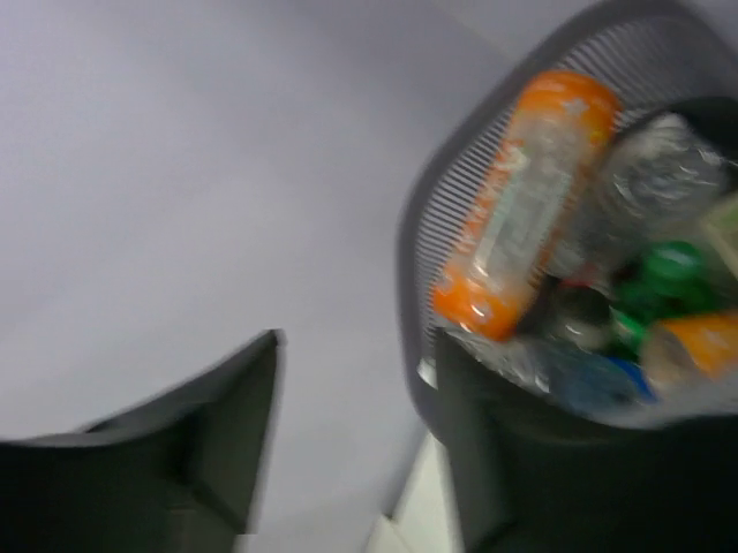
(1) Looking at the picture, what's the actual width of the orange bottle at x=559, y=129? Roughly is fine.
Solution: 54 mm.
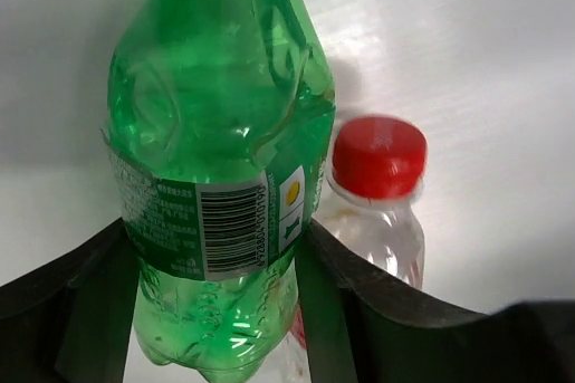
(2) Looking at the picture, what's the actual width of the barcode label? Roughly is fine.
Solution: 16 mm.
